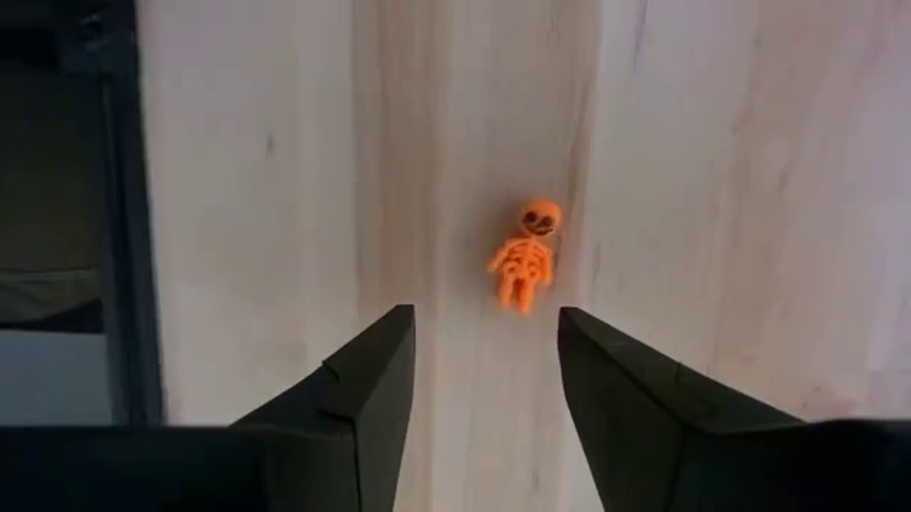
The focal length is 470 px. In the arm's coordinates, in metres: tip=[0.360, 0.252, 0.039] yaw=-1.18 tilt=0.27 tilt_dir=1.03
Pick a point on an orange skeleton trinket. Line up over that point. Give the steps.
Orange skeleton trinket: at (525, 258)
Spot straight below the gripper: (504, 300)
Offset right in the image ≈ 0.006 m
Offset up in the image ≈ 0.014 m
Image right, in the arm's axes = (cos(yaw), sin(yaw)) = (cos(-1.18), sin(-1.18)) = (0.381, -0.925)
Image up, in the arm's axes = (-sin(yaw), cos(yaw)) = (0.925, 0.381)
Move = offset right × image right + offset up × image up = 0.006 × (0.381, -0.925) + 0.014 × (0.925, 0.381) = (0.015, 0.000) m
Goal = tip + move = (0.360, 0.252) + (0.015, 0.000) = (0.375, 0.252) m
Distance to move = √(0.015² + 0.000²) = 0.015 m
Lined up already (within 0.02 m)? 0.015 < 0.02, so yes
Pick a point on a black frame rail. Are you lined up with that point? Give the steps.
Black frame rail: at (121, 215)
Spot straight below the gripper: (504, 300)
Offset right in the image ≈ -0.125 m
Offset up in the image ≈ 0.025 m
Image right, in the arm's axes = (cos(yaw), sin(yaw)) = (cos(-1.18), sin(-1.18)) = (0.381, -0.925)
Image up, in the arm's axes = (-sin(yaw), cos(yaw)) = (0.925, 0.381)
Move = offset right × image right + offset up × image up = -0.125 × (0.381, -0.925) + 0.025 × (0.925, 0.381) = (-0.024, 0.125) m
Goal = tip + move = (0.360, 0.252) + (-0.024, 0.125) = (0.336, 0.377) m
Distance to move = √((-0.024)² + 0.125²) = 0.127 m
Lined up (within 0.02 m)? 0.127 ≥ 0.02, so no
